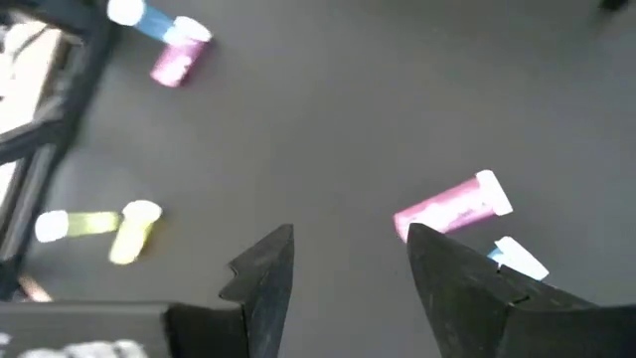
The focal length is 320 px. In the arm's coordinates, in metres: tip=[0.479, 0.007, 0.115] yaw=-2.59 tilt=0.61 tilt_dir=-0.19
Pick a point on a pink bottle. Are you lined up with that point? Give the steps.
Pink bottle: pixel (471, 202)
Spot straight below the gripper: (415, 215)
Gap right in the picture: about 0.034 m
Gap up in the picture: about 0.009 m
Picture right, in the arm's axes = (cos(yaw), sin(yaw)) = (cos(-2.59), sin(-2.59)) = (-0.852, -0.524)
Picture up, in the arm's axes = (-sin(yaw), cos(yaw)) = (0.524, -0.852)
Move = gap right * picture right + gap up * picture up = 0.034 * (-0.852, -0.524) + 0.009 * (0.524, -0.852) = (-0.024, -0.025) m
Goal = tip + move = (0.479, 0.007) + (-0.024, -0.025) = (0.455, -0.018) m
Length of the move = sqrt((-0.024)^2 + (-0.025)^2) = 0.035 m
Lined up (within 0.02 m)? 0.035 >= 0.02, so no
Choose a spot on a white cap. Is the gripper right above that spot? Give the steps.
White cap: pixel (52, 223)
Spot straight below the gripper: (415, 215)
Gap right in the picture: about -0.322 m
Gap up in the picture: about -0.014 m
Picture right, in the arm's axes = (cos(yaw), sin(yaw)) = (cos(-2.59), sin(-2.59)) = (-0.852, -0.524)
Picture up, in the arm's axes = (-sin(yaw), cos(yaw)) = (0.524, -0.852)
Move = gap right * picture right + gap up * picture up = -0.322 * (-0.852, -0.524) + (-0.014) * (0.524, -0.852) = (0.267, 0.181) m
Goal = tip + move = (0.479, 0.007) + (0.267, 0.181) = (0.746, 0.188) m
Length of the move = sqrt(0.267^2 + 0.181^2) = 0.323 m
Lined up (within 0.02 m)? 0.323 >= 0.02, so no
